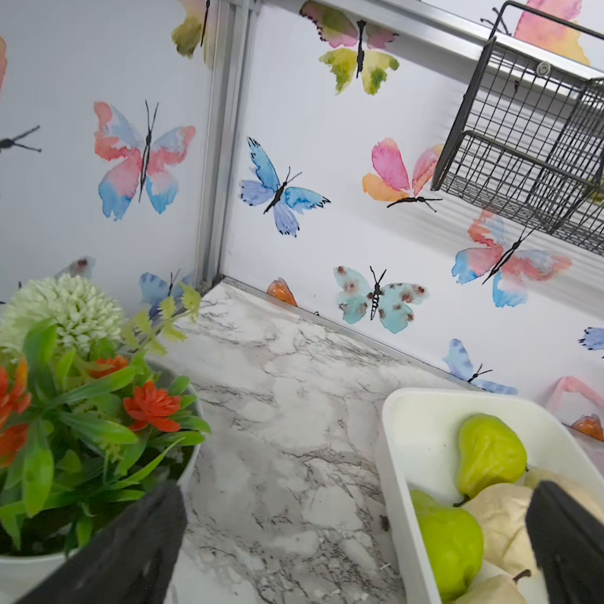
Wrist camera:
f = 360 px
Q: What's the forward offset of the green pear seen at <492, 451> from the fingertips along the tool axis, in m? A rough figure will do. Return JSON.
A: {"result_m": 0.20}
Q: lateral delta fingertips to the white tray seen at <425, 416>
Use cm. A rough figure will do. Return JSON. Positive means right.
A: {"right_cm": 9}
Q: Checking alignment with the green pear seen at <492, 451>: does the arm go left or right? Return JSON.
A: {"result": "right"}
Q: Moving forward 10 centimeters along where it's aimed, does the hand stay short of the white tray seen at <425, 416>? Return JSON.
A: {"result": true}
